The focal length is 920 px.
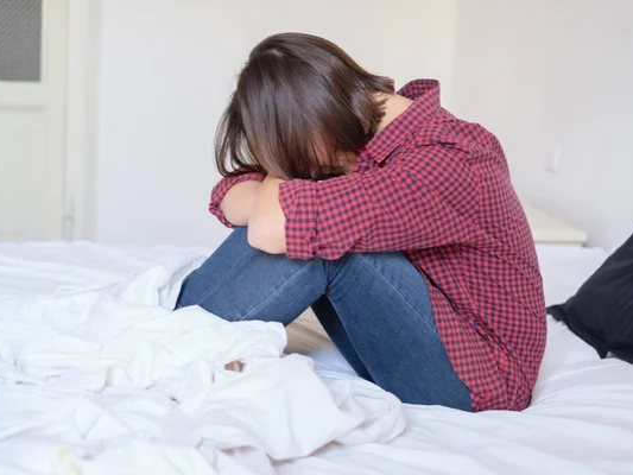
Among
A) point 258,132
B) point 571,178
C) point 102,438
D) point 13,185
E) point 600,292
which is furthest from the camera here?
point 13,185

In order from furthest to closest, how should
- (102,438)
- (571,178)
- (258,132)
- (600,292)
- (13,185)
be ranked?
(13,185)
(571,178)
(600,292)
(258,132)
(102,438)

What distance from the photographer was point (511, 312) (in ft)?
4.77

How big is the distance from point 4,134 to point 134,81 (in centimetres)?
57

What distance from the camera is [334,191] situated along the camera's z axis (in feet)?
4.26

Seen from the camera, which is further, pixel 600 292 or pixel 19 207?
pixel 19 207

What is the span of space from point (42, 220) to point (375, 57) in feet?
4.99

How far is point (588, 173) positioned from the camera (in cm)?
259

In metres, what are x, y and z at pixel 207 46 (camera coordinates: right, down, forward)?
(-0.43, -0.75, 3.61)

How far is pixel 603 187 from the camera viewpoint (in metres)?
2.50

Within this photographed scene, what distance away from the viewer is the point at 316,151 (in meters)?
1.38

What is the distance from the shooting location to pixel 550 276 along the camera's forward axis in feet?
7.19

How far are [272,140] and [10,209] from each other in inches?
102

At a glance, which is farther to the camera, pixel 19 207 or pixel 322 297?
pixel 19 207

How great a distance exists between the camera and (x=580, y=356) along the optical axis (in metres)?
1.76

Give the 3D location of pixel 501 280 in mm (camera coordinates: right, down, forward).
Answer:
(293, 68, 1450)

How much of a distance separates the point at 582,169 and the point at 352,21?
1469 millimetres

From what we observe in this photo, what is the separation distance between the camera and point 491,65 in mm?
3389

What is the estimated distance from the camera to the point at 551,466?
3.95 ft

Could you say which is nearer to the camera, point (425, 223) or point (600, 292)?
point (425, 223)

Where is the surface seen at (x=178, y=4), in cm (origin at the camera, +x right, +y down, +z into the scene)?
(-53, -90, 355)

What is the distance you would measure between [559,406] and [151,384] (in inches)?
25.3

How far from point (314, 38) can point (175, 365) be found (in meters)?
0.54
